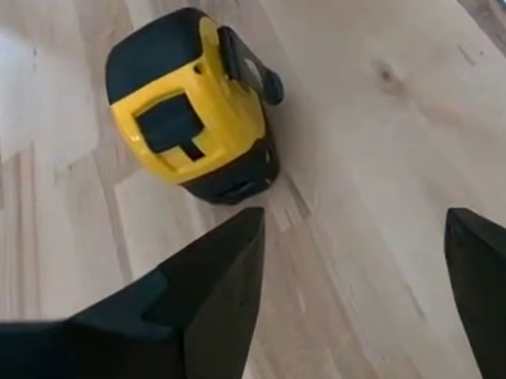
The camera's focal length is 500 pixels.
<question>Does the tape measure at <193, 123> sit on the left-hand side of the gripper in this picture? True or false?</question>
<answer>True</answer>
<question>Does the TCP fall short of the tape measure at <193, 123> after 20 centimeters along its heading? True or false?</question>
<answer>False</answer>
